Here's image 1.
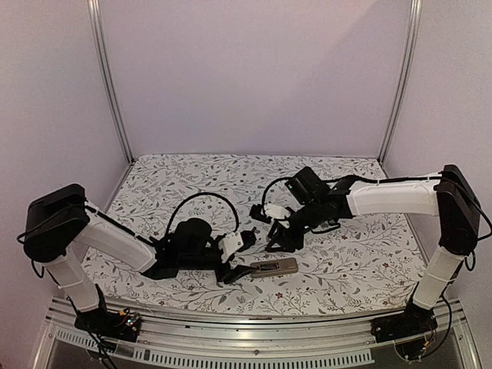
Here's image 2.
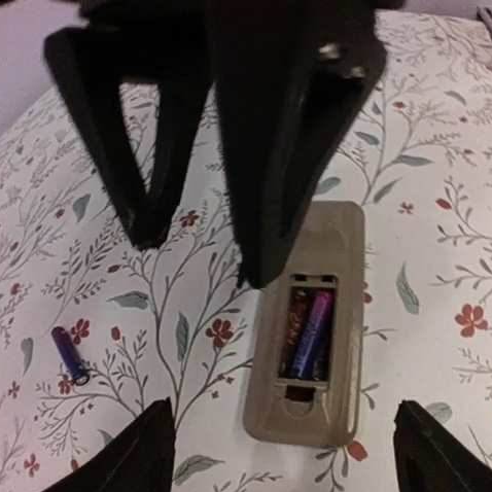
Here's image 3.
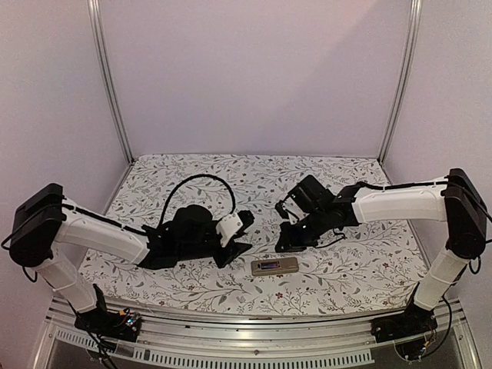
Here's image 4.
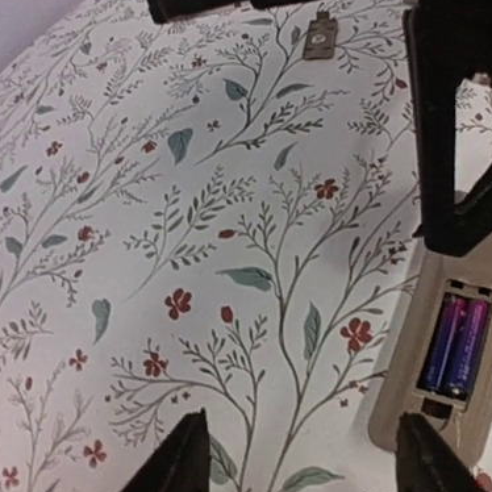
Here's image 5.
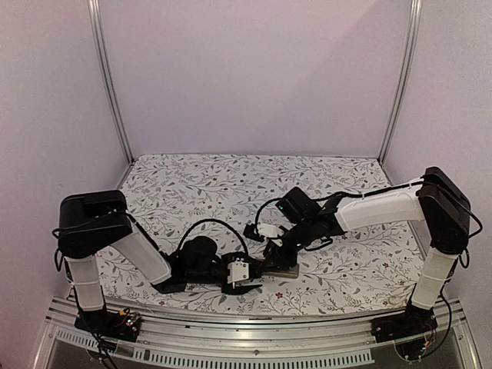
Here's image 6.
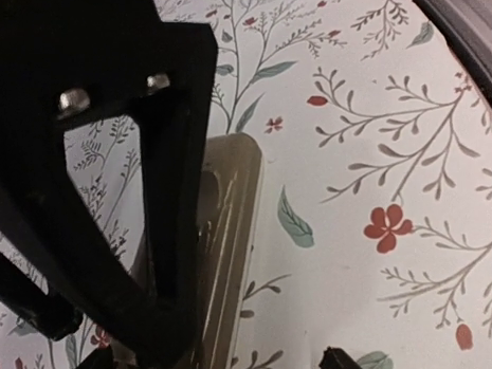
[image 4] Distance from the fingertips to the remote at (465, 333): 0.10 meters.
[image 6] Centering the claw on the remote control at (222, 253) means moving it 0.00 meters right and 0.01 meters up.
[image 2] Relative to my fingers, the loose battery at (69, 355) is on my left.
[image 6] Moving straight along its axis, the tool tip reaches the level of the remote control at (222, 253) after 0.04 meters.
